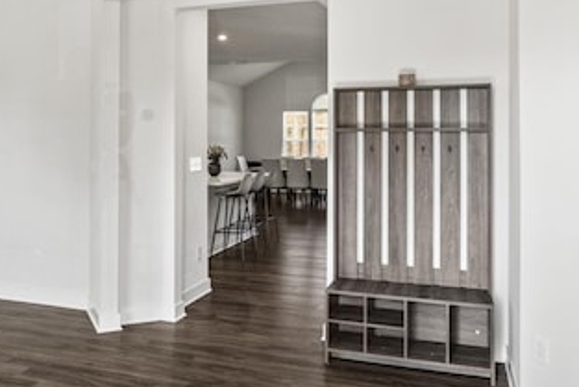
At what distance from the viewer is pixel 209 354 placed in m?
3.82

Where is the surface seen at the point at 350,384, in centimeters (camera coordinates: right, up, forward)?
(34, -107, 345)

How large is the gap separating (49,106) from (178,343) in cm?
230

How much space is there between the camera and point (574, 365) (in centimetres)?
281

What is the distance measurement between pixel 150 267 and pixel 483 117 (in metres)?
2.68

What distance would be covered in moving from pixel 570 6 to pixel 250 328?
9.82 feet

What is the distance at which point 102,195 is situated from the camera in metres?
4.19

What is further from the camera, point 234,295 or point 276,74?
point 276,74

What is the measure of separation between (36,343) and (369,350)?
2.25 m

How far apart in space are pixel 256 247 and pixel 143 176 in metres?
3.06

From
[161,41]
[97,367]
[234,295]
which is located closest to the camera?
[97,367]

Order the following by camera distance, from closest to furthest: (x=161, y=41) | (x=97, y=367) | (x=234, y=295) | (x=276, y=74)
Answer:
(x=97, y=367) < (x=161, y=41) < (x=234, y=295) < (x=276, y=74)

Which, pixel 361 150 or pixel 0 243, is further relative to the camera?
pixel 0 243

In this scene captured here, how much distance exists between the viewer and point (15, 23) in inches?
185

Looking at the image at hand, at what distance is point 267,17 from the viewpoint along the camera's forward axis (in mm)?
6604

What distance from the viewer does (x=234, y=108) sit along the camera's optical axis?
1216 cm

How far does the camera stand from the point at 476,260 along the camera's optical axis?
12.0ft

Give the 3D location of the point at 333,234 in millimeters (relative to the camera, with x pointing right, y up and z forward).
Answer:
(289, -257, 3915)

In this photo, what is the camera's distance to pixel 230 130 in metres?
12.0

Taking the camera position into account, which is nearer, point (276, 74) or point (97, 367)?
point (97, 367)

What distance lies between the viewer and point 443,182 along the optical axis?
3.67 meters

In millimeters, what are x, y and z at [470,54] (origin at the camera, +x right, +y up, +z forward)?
(1155, 900, 3619)

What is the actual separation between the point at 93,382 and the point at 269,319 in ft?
4.99
